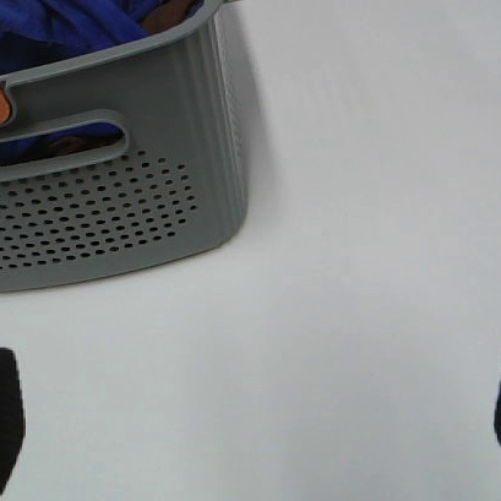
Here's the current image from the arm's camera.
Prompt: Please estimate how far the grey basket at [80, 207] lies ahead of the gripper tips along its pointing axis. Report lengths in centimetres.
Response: Something like 26.8 cm.

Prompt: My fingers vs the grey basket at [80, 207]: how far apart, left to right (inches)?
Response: Probably 4.4 in left.

